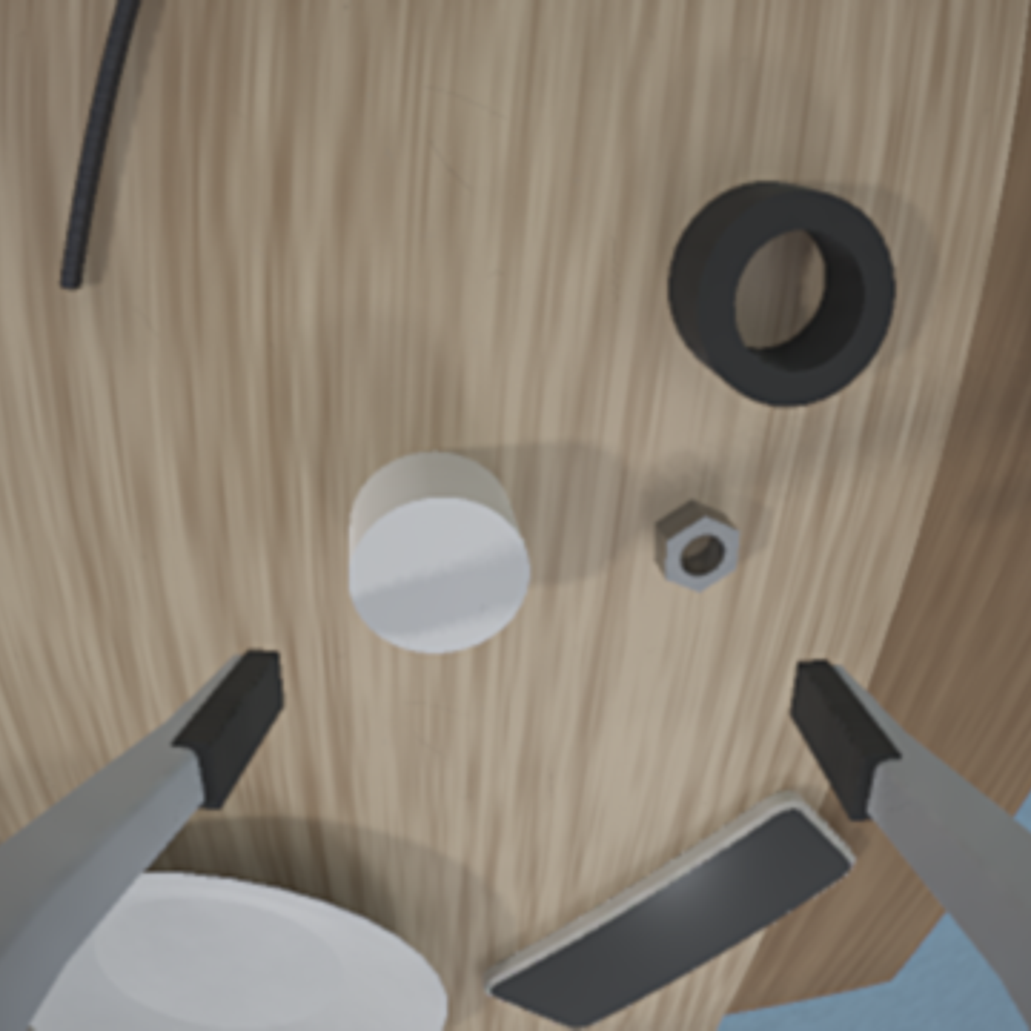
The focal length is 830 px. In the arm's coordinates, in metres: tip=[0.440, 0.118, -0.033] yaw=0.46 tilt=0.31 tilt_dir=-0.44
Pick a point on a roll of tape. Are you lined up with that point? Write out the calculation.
Roll of tape: at (834, 319)
Spot straight below the gripper: (512, 604)
Error right in the image ≈ 0.078 m
Error up in the image ≈ 0.061 m
Image right, in the arm's axes = (cos(yaw), sin(yaw)) = (cos(0.46), sin(0.46)) = (0.896, 0.444)
Image up, in the arm's axes = (-sin(yaw), cos(yaw)) = (-0.444, 0.896)
Move = error right * image right + error up * image up = 0.078 * (0.896, 0.444) + 0.061 * (-0.444, 0.896) = (0.043, 0.089) m
Target = tip + move = (0.440, 0.118) + (0.043, 0.089) = (0.483, 0.207) m
Distance to move = sqrt(0.043^2 + 0.089^2) = 0.099 m
Lined up (within 0.02 m)? 0.099 >= 0.02, so no
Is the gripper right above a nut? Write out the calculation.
Nut: at (708, 557)
Spot straight below the gripper: (512, 604)
Error right in the image ≈ 0.055 m
Error up in the image ≈ -0.005 m (measured in the arm's xy plane; from this camera angle, the point appears above the landing spot)
Image right, in the arm's axes = (cos(yaw), sin(yaw)) = (cos(0.46), sin(0.46)) = (0.896, 0.444)
Image up, in the arm's axes = (-sin(yaw), cos(yaw)) = (-0.444, 0.896)
Move = error right * image right + error up * image up = 0.055 * (0.896, 0.444) + (-0.005) * (-0.444, 0.896) = (0.052, 0.020) m
Target = tip + move = (0.440, 0.118) + (0.052, 0.020) = (0.492, 0.138) m
Distance to move = sqrt(0.052^2 + 0.020^2) = 0.056 m
Lined up (within 0.02 m)? 0.056 >= 0.02, so no
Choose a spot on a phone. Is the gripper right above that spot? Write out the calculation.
Phone: at (677, 915)
Spot straight below the gripper: (512, 604)
Error right in the image ≈ 0.064 m
Error up in the image ≈ -0.159 m
Image right, in the arm's axes = (cos(yaw), sin(yaw)) = (cos(0.46), sin(0.46)) = (0.896, 0.444)
Image up, in the arm's axes = (-sin(yaw), cos(yaw)) = (-0.444, 0.896)
Move = error right * image right + error up * image up = 0.064 * (0.896, 0.444) + (-0.159) * (-0.444, 0.896) = (0.128, -0.114) m
Target = tip + move = (0.440, 0.118) + (0.128, -0.114) = (0.568, 0.004) m
Distance to move = sqrt(0.128^2 + (-0.114)^2) = 0.171 m
Lined up (within 0.02 m)? 0.171 >= 0.02, so no
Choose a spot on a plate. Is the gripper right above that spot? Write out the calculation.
Plate: at (239, 966)
Spot straight below the gripper: (512, 604)
Error right in the image ≈ -0.099 m
Error up in the image ≈ -0.168 m
Image right, in the arm's axes = (cos(yaw), sin(yaw)) = (cos(0.46), sin(0.46)) = (0.896, 0.444)
Image up, in the arm's axes = (-sin(yaw), cos(yaw)) = (-0.444, 0.896)
Move = error right * image right + error up * image up = -0.099 * (0.896, 0.444) + (-0.168) * (-0.444, 0.896) = (-0.014, -0.194) m
Target = tip + move = (0.440, 0.118) + (-0.014, -0.194) = (0.426, -0.076) m
Distance to move = sqrt((-0.014)^2 + (-0.194)^2) = 0.195 m
Lined up (within 0.02 m)? 0.195 >= 0.02, so no
